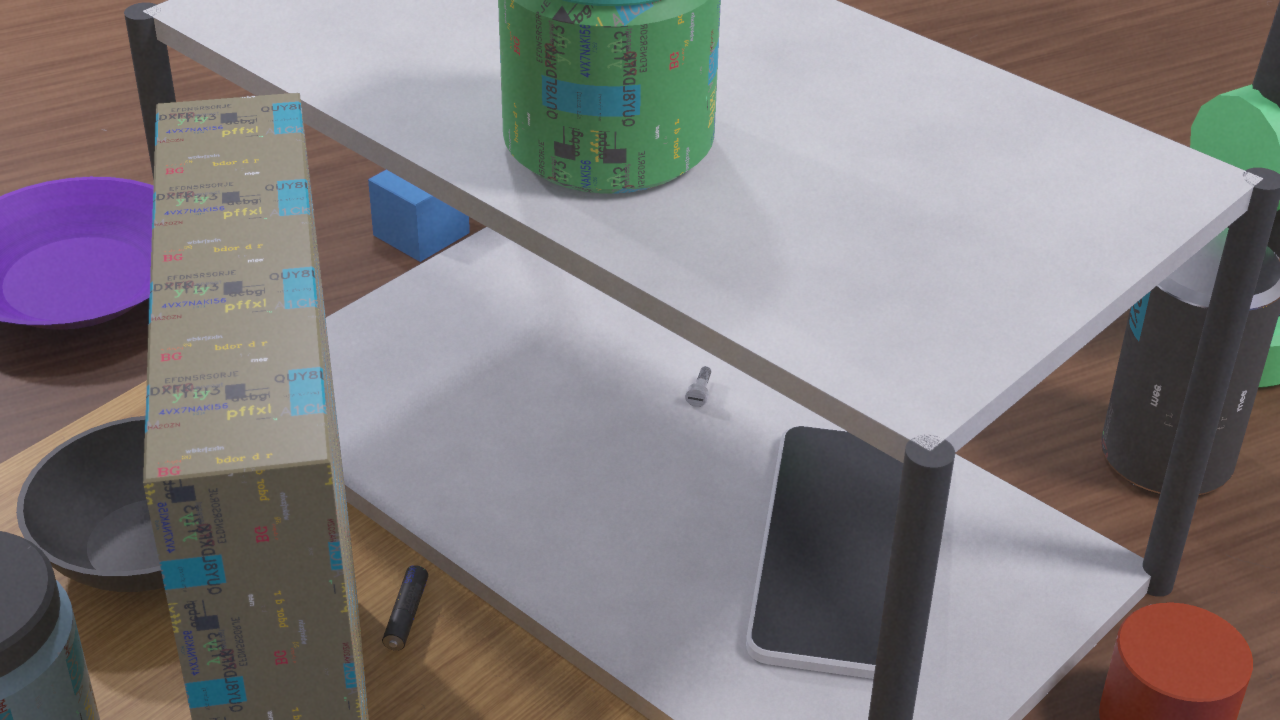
1. Work out how far the point at (445, 672) is from the camera's viewpoint. Measure in cm. No need to be exact.
The camera is 82 cm from the point at (445, 672).
2. What's the distance to the box at pixel (247, 421) from the camera position, in cm? No need to be exact.
The camera is 54 cm from the box at pixel (247, 421).
3. Of the two, the point at (363, 469) and the cylinder at pixel (1176, 666), which one is farther back?
It would be the point at (363, 469).
